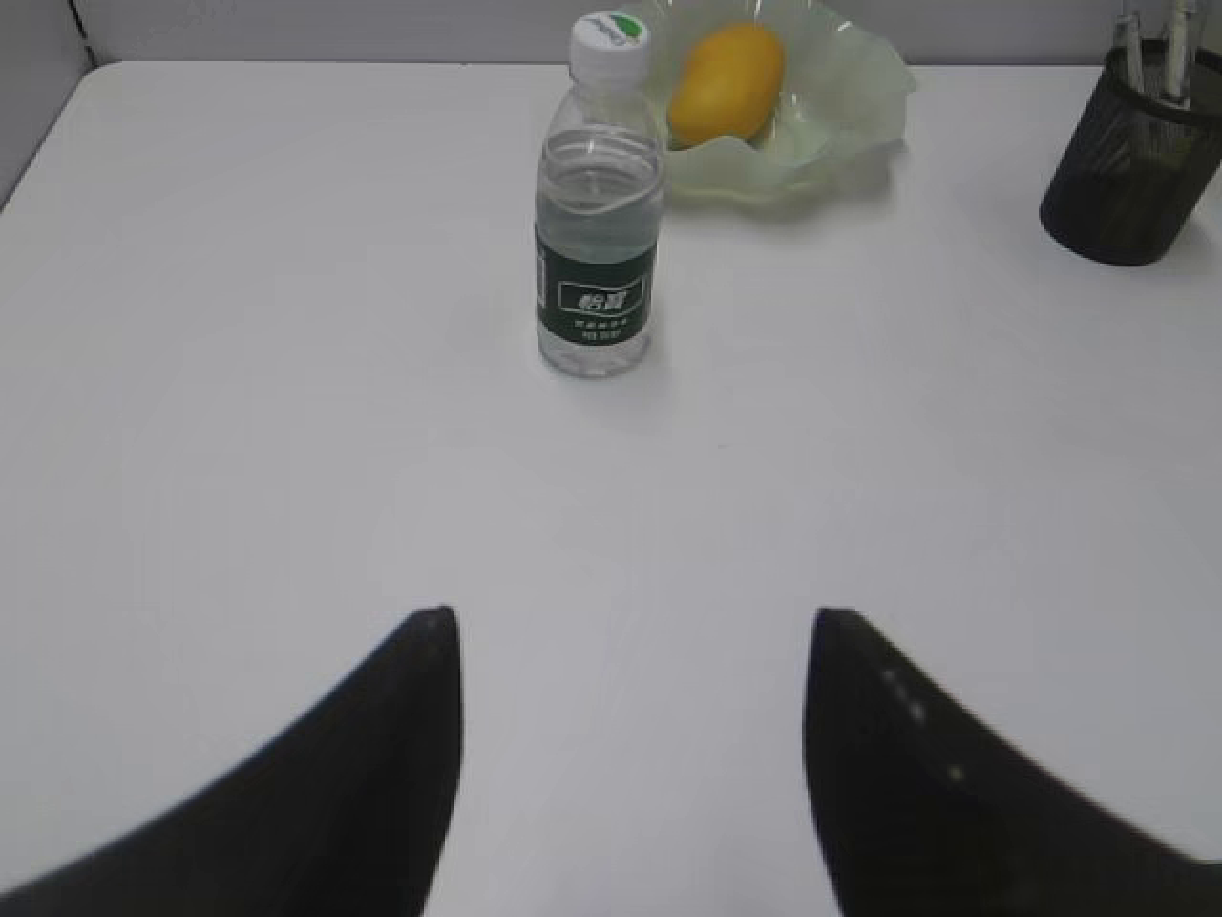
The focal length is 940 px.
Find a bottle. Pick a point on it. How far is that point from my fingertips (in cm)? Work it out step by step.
Where the fingertips would meet: pixel (633, 703), depth ≈ 12.0 cm
Bottle: pixel (600, 163), depth ≈ 39.3 cm
Ahead = object depth - fingertip depth = 39.3 - 12.0 = 27.3 cm
Right of the fingertips ≈ -0.7 cm
Down from the fingertips ≈ -14.5 cm
Distance = √(ahead² + right² + down²) = √(27.3² + (-0.7)² + (-14.5)²) = 30.9 cm
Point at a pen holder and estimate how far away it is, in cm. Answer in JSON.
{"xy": [1135, 170], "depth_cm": 52.2}
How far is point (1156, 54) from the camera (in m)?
0.540
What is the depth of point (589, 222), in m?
0.404
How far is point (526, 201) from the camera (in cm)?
57.3
